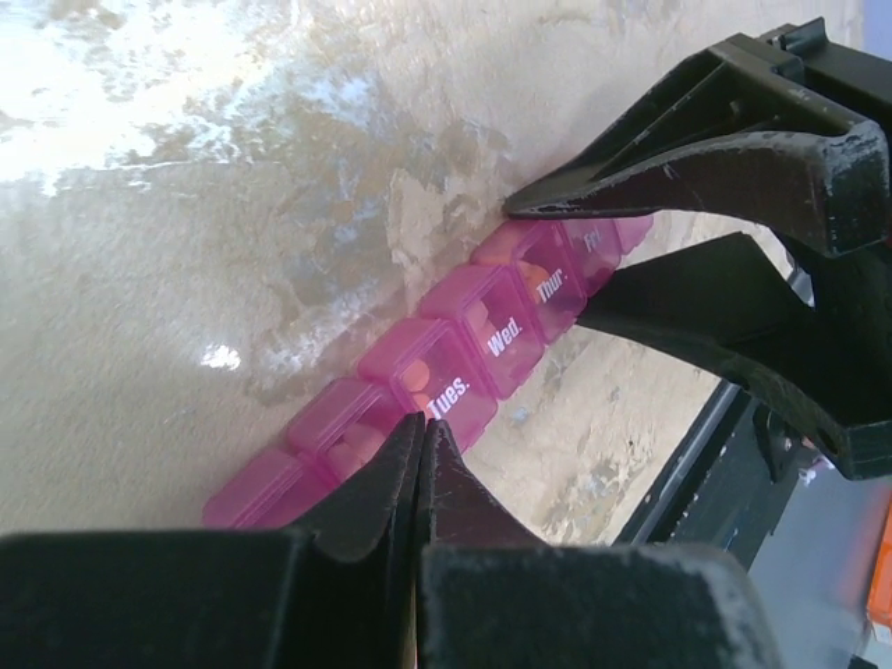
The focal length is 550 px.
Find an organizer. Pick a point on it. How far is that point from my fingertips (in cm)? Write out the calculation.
Where the fingertips would meet: at (424, 428), depth ≈ 14.8 cm
Organizer: at (481, 298), depth ≈ 16.8 cm
Forward = object depth − fingertip depth = 16.8 − 14.8 = 2.0 cm
Right of the fingertips ≈ 1.6 cm
Down from the fingertips ≈ -3.7 cm
Distance = √(forward² + right² + down²) = √(2.0² + 1.6² + (-3.7)²) = 4.5 cm
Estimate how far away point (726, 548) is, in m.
0.364
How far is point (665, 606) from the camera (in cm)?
3.1
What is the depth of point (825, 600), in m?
0.555
